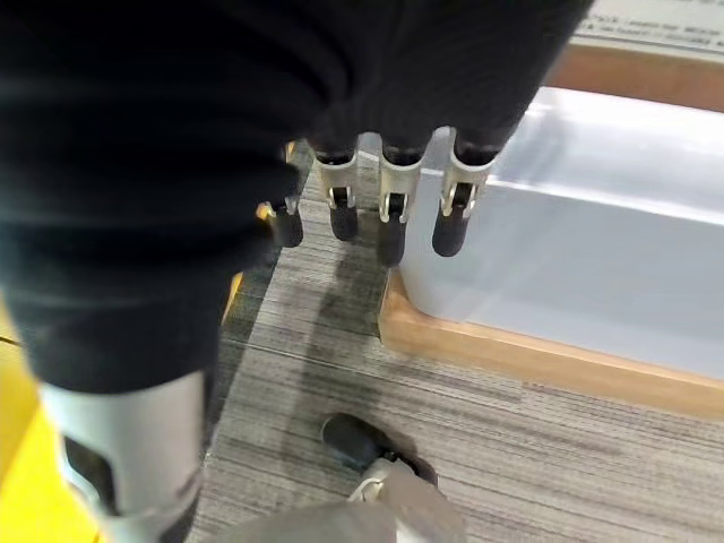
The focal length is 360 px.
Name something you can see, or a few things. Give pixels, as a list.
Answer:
- pale plastic box (588, 250)

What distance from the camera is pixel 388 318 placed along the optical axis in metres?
0.447

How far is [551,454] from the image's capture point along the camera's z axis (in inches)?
21.54

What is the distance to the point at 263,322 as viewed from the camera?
0.628 m

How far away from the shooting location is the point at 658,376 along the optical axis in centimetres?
39.8

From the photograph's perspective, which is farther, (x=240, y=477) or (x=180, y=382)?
(x=240, y=477)

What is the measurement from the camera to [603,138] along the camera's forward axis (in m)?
0.137

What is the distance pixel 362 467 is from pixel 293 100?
1.847 ft

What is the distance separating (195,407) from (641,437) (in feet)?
2.330

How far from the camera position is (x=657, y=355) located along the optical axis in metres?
0.363

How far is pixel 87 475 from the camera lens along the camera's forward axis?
0.058 meters

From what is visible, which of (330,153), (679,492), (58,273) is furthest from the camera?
(679,492)

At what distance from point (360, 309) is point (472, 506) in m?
0.344

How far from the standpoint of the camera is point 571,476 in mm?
535

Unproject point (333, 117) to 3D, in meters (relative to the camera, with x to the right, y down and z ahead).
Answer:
(-0.003, -0.041, 0.084)

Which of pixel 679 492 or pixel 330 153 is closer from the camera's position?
pixel 330 153

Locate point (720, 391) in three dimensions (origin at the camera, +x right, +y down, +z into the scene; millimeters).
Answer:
(428, 117, 400)

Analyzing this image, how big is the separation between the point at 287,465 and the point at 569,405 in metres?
0.456
